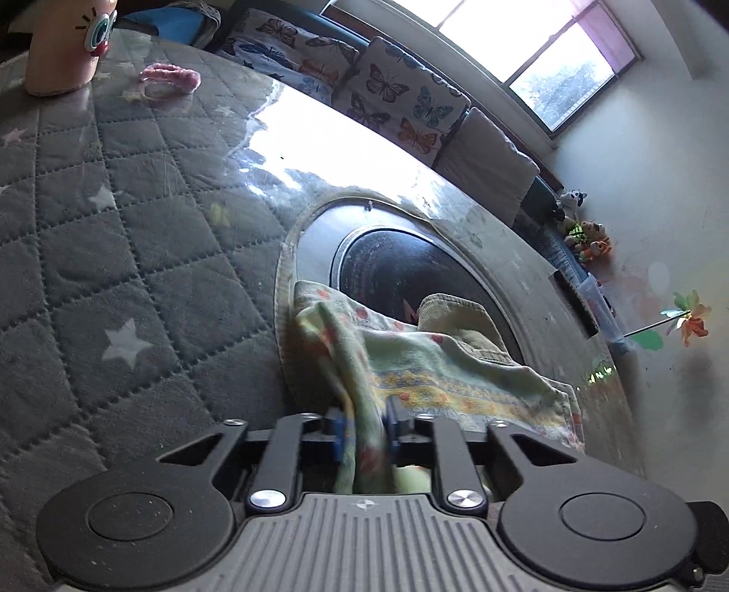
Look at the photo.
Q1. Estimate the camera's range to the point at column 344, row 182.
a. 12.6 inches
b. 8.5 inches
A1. a. 12.6 inches

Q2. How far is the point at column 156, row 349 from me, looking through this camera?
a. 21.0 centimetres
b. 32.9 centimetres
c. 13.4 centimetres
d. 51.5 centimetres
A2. c. 13.4 centimetres

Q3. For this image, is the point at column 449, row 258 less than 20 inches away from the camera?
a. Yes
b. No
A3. a. Yes

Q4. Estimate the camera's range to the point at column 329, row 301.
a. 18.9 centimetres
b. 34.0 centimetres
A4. a. 18.9 centimetres

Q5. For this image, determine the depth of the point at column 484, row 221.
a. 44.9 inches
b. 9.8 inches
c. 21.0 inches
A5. c. 21.0 inches

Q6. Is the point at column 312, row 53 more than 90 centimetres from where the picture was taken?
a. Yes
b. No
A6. a. Yes

